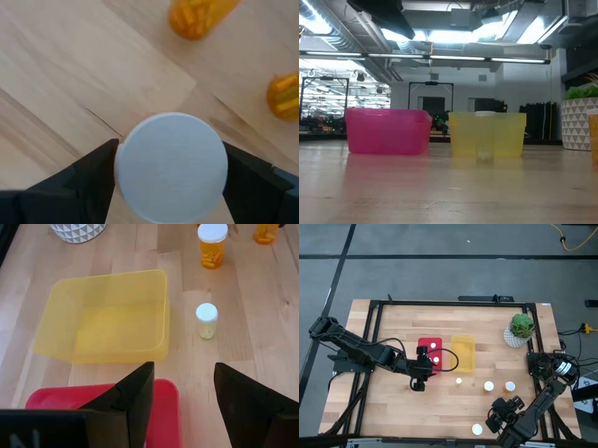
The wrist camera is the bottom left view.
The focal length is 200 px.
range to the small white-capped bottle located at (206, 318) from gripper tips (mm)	155
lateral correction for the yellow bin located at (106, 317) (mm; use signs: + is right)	-117
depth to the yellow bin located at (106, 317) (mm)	353
